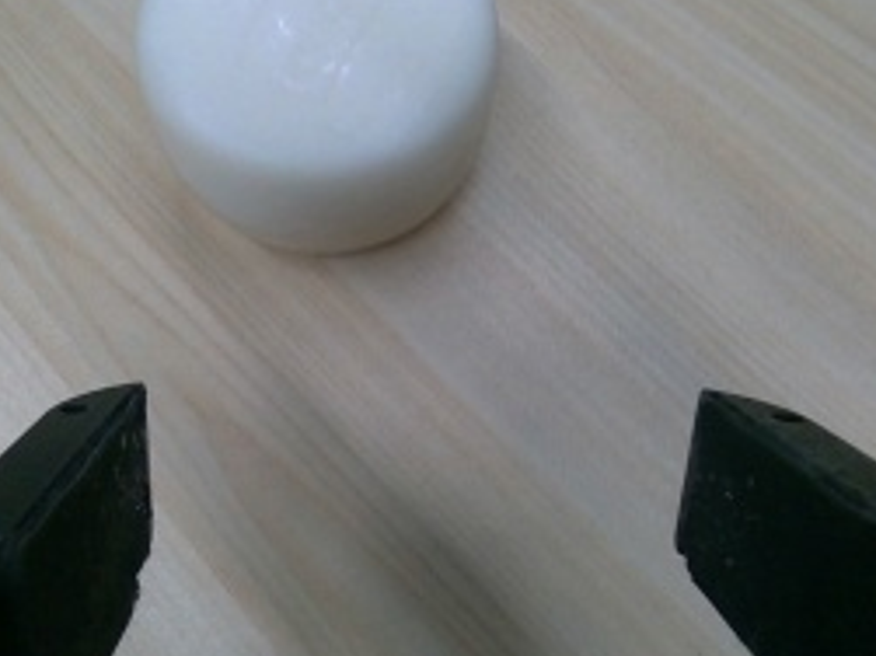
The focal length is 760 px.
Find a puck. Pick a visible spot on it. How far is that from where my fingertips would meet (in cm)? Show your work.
Where the fingertips would meet: at (400, 417), depth ~ 11.2 cm
Puck: at (319, 88), depth ~ 12.3 cm
Forward = object depth - fingertip depth = 12.3 - 11.2 = 1.1 cm
Right of the fingertips ~ -1.2 cm
Down from the fingertips ~ -5.3 cm
Distance = sqrt(forward**2 + right**2 + down**2) = sqrt(1.1**2 + (-1.2)**2 + (-5.3)**2) = 5.5 cm
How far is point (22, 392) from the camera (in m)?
0.15
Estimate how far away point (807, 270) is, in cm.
15.4
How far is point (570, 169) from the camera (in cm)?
15.9
